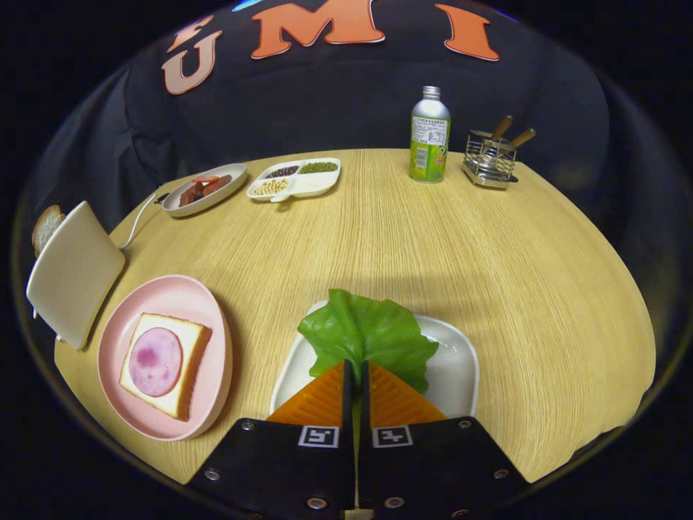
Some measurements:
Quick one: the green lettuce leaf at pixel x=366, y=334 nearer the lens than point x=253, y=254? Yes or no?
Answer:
yes
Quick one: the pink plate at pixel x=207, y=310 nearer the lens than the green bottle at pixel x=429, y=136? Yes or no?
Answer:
yes
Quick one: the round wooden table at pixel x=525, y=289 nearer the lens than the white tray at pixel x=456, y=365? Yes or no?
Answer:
no
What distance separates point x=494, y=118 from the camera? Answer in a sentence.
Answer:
Point x=494, y=118 appears at a camera distance of 43.0 centimeters.
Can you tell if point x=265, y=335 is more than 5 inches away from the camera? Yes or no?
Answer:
yes
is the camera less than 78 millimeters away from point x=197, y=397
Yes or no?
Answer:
no
